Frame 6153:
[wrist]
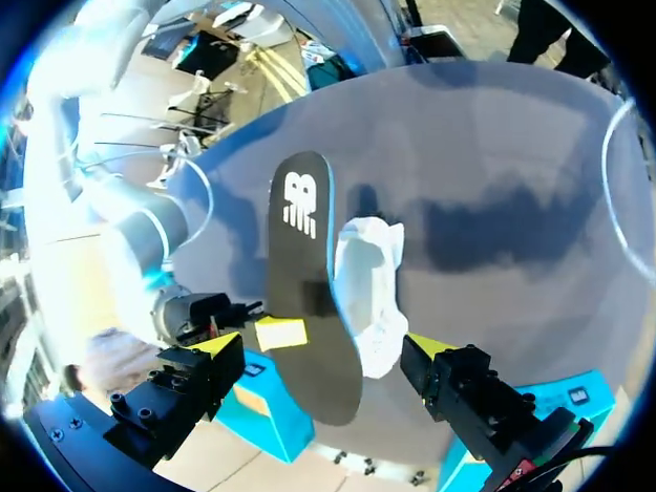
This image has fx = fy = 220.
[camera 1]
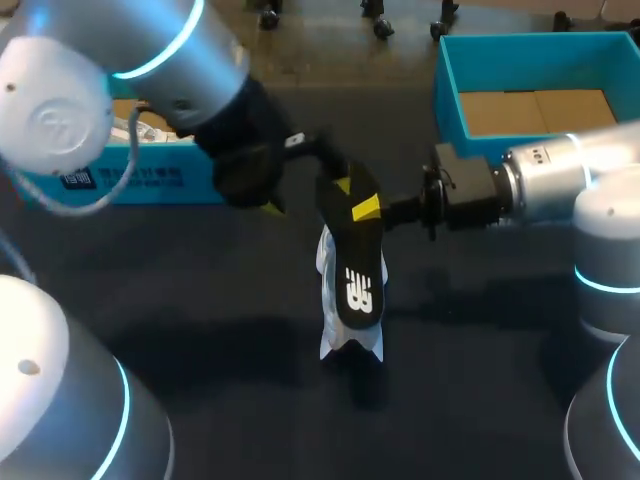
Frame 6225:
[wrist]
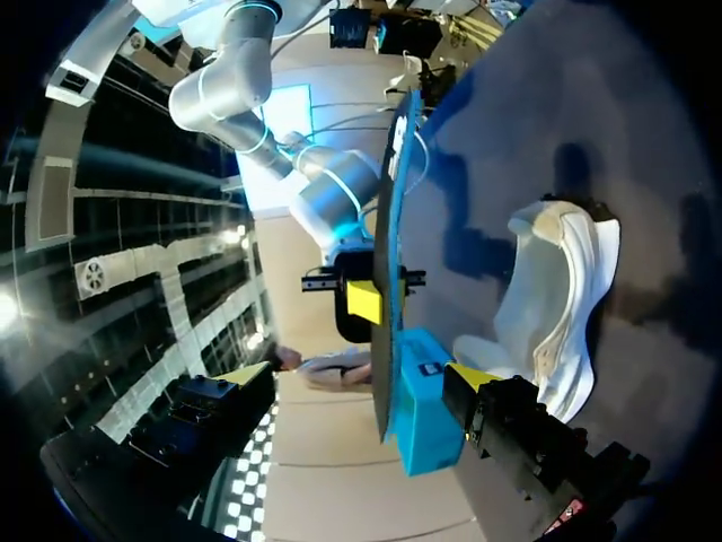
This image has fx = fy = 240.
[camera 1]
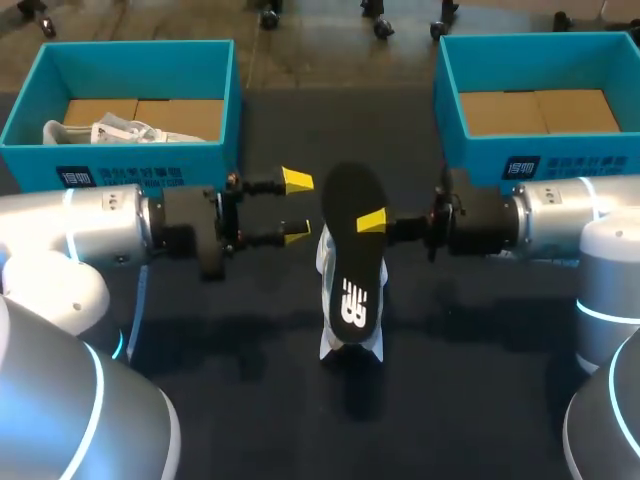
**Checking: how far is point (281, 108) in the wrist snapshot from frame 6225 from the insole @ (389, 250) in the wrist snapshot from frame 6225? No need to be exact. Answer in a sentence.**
In the real scene, point (281, 108) in the wrist snapshot from frame 6225 and the insole @ (389, 250) in the wrist snapshot from frame 6225 are separated by 72 inches, point to point.

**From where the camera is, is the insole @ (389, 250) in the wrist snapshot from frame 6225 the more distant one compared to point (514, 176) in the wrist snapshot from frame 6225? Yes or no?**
no

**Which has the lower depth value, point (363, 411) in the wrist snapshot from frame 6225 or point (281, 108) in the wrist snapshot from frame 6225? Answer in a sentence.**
Comparing how far point (363, 411) in the wrist snapshot from frame 6225 and point (281, 108) in the wrist snapshot from frame 6225 are from the camera, the nearer is point (281, 108) in the wrist snapshot from frame 6225.

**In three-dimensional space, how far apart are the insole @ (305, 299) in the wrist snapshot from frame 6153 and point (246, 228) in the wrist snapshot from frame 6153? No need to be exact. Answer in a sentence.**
Between the insole @ (305, 299) in the wrist snapshot from frame 6153 and point (246, 228) in the wrist snapshot from frame 6153, the distance is 16 inches.

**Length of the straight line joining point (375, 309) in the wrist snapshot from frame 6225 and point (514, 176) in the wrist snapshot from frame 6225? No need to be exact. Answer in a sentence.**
The distance from point (375, 309) in the wrist snapshot from frame 6225 to point (514, 176) in the wrist snapshot from frame 6225 is 12 inches.

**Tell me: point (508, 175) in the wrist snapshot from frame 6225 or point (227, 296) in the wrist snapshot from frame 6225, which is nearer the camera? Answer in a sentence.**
Looking at point (508, 175) in the wrist snapshot from frame 6225 and point (227, 296) in the wrist snapshot from frame 6225, what sits nearer the lens is point (508, 175) in the wrist snapshot from frame 6225.

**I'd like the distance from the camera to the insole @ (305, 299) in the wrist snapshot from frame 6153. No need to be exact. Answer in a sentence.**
The depth of the insole @ (305, 299) in the wrist snapshot from frame 6153 is 7 inches.

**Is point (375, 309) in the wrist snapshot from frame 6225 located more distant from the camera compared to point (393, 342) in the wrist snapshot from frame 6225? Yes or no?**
yes

